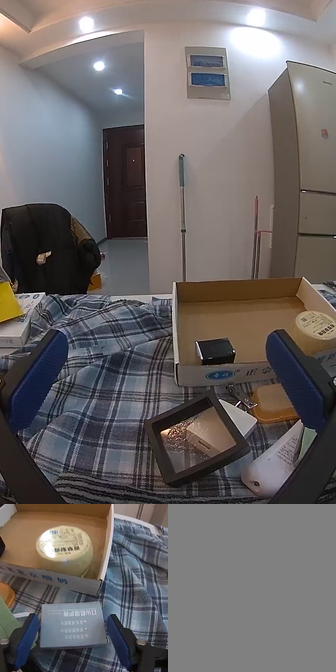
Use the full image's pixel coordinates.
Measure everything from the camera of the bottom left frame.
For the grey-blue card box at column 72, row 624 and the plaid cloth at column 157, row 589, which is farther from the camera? The plaid cloth
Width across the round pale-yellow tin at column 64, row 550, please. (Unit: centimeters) 6.9 cm
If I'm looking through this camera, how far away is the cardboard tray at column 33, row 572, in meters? 0.149 m
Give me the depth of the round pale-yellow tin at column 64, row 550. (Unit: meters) 0.139 m
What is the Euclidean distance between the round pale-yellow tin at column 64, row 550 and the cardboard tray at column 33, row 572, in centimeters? 4.4 cm
